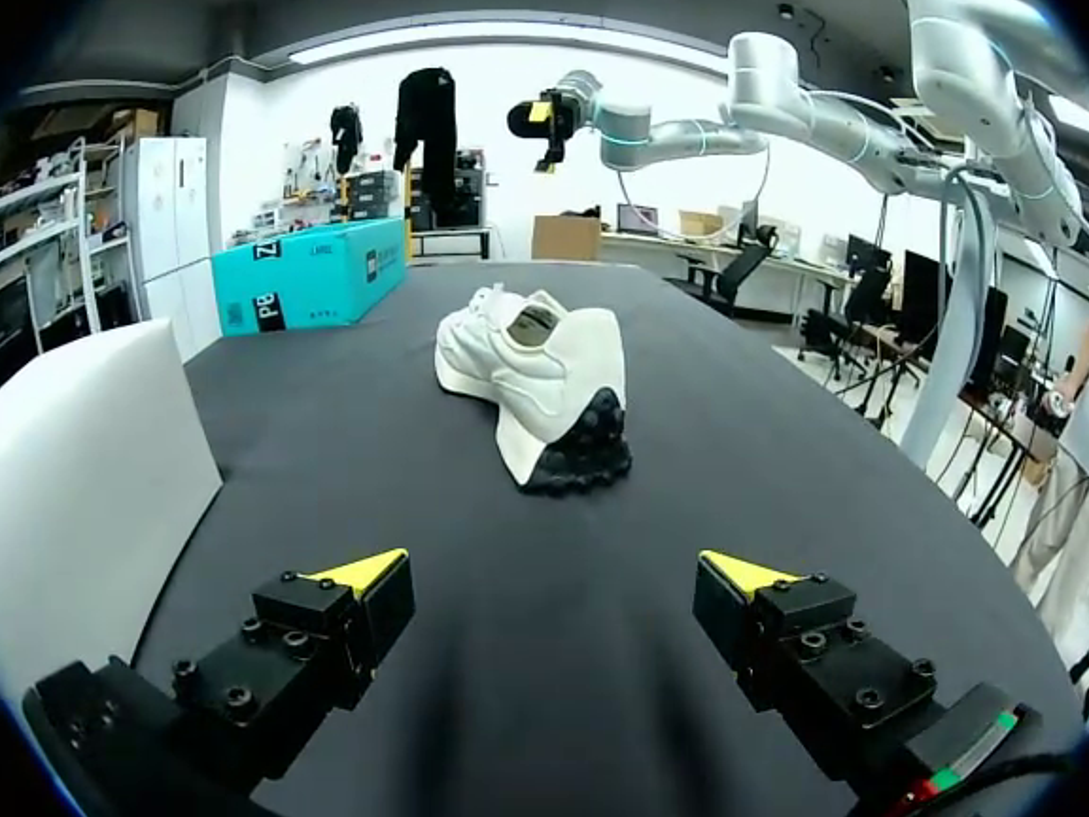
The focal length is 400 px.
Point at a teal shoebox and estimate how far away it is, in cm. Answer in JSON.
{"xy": [322, 275], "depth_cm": 52.5}
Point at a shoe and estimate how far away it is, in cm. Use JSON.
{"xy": [524, 354], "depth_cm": 26.2}
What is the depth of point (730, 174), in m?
3.05
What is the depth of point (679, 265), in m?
3.27
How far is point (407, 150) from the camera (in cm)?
180.2
